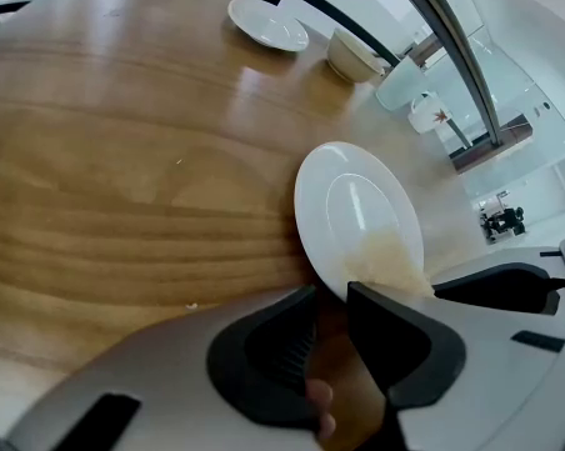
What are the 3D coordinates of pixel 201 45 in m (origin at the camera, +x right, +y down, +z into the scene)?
(-0.089, -0.165, 0.134)

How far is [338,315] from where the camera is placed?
0.118 metres

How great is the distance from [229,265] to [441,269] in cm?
25.8

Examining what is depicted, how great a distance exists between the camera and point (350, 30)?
1.013 ft

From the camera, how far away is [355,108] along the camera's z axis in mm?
223

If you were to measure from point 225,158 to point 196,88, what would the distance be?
0.220ft

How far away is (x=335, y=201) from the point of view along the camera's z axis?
0.141 meters

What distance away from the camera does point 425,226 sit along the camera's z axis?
20.9 centimetres

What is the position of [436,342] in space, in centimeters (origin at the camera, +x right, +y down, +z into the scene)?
(4.4, 3.9, 4.2)

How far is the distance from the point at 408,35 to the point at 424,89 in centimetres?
220.8

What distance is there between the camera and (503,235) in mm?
2243

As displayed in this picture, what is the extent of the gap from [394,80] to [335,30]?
143 mm

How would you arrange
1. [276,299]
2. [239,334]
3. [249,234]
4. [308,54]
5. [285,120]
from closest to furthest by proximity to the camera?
[239,334] < [276,299] < [249,234] < [285,120] < [308,54]

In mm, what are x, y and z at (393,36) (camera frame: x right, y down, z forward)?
(1047, -1974, 1151)

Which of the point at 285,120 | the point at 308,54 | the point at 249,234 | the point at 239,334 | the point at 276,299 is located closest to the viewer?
the point at 239,334

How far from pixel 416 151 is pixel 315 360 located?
0.383m

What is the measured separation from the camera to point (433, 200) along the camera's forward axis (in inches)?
9.89

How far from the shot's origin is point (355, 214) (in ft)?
0.485

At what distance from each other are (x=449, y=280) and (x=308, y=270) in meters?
0.095

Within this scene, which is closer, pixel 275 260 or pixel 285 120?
pixel 275 260

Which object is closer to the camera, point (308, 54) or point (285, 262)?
point (285, 262)

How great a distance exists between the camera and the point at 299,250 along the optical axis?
122mm
